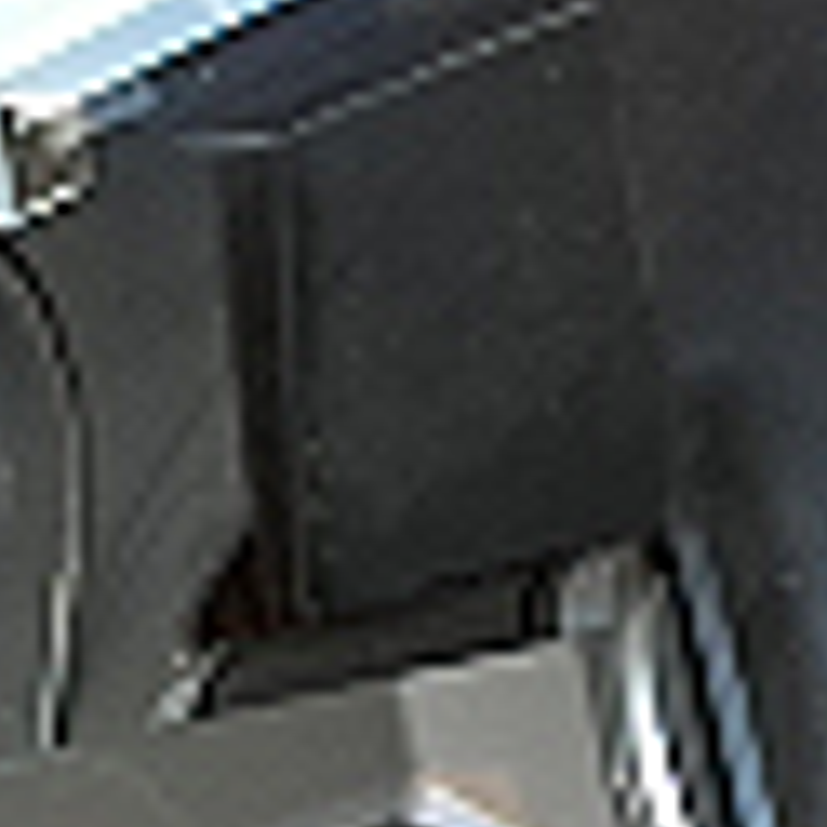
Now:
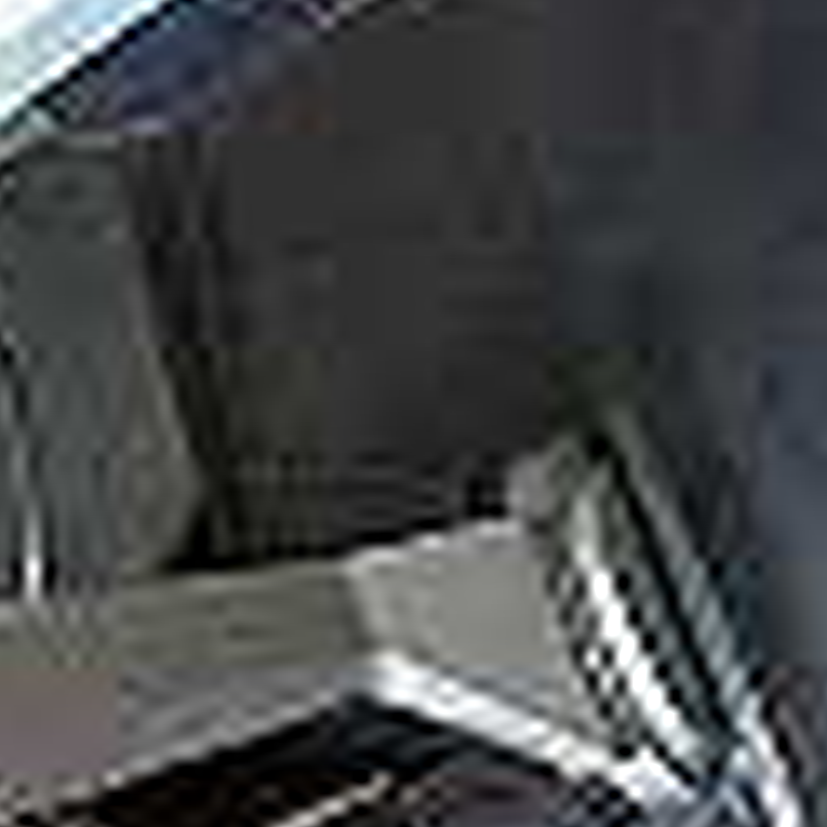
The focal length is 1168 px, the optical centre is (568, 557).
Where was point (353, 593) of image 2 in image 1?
[404, 714]
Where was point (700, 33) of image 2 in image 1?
[825, 155]
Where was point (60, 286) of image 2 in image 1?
[143, 289]
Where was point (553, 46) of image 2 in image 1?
[675, 141]
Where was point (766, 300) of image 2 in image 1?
out of view
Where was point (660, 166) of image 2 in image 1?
[764, 281]
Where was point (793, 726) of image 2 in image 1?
out of view
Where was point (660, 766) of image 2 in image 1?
out of view
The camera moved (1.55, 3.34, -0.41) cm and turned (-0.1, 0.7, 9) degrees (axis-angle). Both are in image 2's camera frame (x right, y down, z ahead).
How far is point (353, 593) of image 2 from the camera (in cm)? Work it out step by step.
In image 1: (404, 714)
Lens distortion: small
With the camera's turn undone = (404, 714) rotated by (0.1, -0.7, -9) degrees = (416, 737)
Disparity in y = 737 - 593 = 144 px
Pixels from centre = 737 - 557 = 180 px
Depth = (focal length × move down - pixels from centre × move ahead) / disparity = (1168 × 3.34 - 180 × (-0.41)) / 144 = (3901.12 - (-73.8)) / 144 = 3974.92 / 144 = 27.6 cm
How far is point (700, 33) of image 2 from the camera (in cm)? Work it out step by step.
In image 1: (825, 155)
Lens distortion: small
With the camera's turn undone = (825, 155) rotated by (0.1, -0.7, -9) degrees = (744, 120)
Disparity in y = 120 - 33 = 87 px
Pixels from centre = 120 - 557 = -437 px
Depth = (focal length × move down - pixels from centre × move ahead) / disparity = (1168 × 3.34 - (-437) × (-0.41)) / 87 = (3901.12 - 179.17) / 87 = 3721.95 / 87 = 42.8 cm
